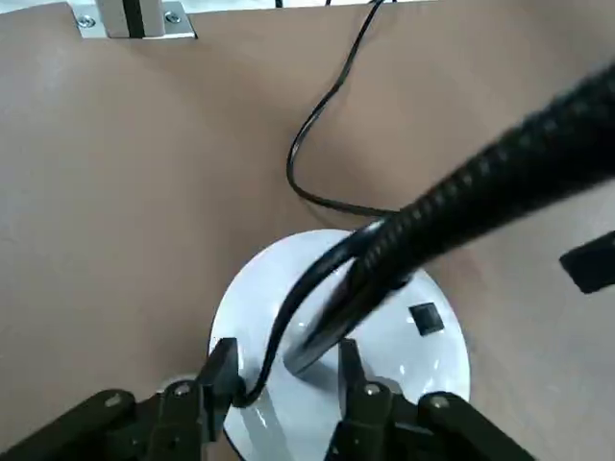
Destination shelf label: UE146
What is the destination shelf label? The destination shelf label is UE146.
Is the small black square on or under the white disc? On
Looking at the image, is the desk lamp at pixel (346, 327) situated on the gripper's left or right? right
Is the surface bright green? No, the surface is brown.
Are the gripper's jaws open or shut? They are open
